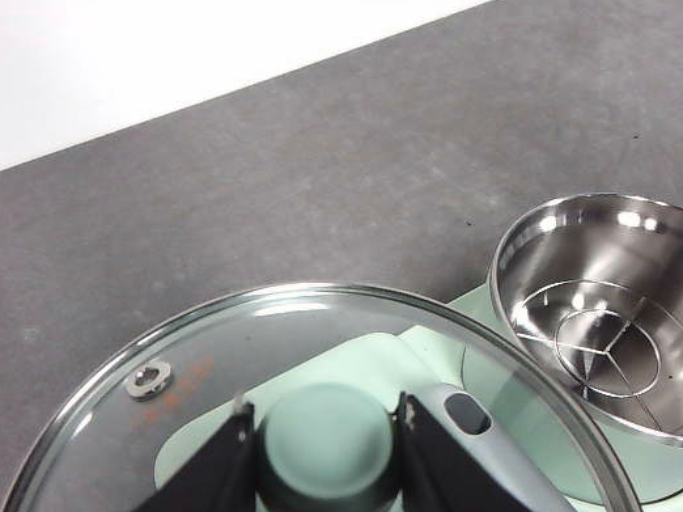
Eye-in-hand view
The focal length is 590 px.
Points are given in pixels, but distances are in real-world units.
straight-line distance the spot at pixel <386, 400> to the spot at pixel <567, 189> ... 44.0 centimetres
the spot at pixel <616, 290> z distance from camera ... 38.3 centimetres
closer to viewer the spot at pixel <391, 377> vs the spot at pixel <50, 351> ... the spot at pixel <391, 377>
depth of the spot at pixel <386, 400> ... 18.8 centimetres
nearer item, the spot at pixel <649, 487> vs the spot at pixel <420, 498> ... the spot at pixel <420, 498>
the spot at pixel <567, 189> distance from viewpoint ... 56.6 centimetres
the spot at pixel <420, 498>–the spot at pixel <391, 377> distance ... 10.0 centimetres
